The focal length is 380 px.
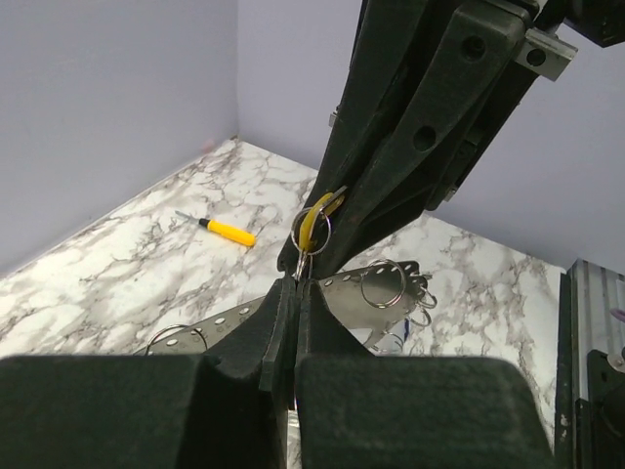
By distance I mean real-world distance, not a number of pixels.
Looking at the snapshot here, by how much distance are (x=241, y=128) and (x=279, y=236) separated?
36.7 cm

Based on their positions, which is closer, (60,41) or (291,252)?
(291,252)

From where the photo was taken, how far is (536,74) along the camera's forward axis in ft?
0.46

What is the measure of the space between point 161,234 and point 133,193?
124 millimetres

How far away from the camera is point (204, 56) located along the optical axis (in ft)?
2.29

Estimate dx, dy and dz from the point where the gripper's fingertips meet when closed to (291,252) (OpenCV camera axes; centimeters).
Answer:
(-0.4, -1.3, 1.4)

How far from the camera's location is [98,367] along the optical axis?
0.03m

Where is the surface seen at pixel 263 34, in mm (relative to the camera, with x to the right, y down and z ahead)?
(-101, -393, 730)

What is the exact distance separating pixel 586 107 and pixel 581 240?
236 millimetres

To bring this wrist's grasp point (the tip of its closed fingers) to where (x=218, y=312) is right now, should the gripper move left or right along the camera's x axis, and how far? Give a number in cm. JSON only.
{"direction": "left", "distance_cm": 12.5}

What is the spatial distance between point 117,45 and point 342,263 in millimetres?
545

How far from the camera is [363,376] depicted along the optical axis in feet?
0.11

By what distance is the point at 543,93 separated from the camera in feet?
1.88

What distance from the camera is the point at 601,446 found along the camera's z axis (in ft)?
1.44

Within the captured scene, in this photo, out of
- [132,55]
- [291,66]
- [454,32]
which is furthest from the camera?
[291,66]

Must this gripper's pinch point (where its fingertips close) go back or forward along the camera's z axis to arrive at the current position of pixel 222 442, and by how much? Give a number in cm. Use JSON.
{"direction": "back", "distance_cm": 10.5}

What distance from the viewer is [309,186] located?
76.5 centimetres

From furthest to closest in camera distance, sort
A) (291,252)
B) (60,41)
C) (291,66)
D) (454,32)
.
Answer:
1. (291,66)
2. (60,41)
3. (291,252)
4. (454,32)

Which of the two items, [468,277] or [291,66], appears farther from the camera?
[291,66]

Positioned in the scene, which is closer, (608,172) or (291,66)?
(608,172)

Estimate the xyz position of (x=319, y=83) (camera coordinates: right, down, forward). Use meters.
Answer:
(0.008, -0.300, 0.735)

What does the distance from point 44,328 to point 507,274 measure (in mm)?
687

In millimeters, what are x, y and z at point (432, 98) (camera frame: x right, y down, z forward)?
(42, -50, 136)

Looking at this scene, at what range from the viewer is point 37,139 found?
1.611 feet

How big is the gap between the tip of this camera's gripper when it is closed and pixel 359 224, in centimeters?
3.7

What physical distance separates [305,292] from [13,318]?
0.52m

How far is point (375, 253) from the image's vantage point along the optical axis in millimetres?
643
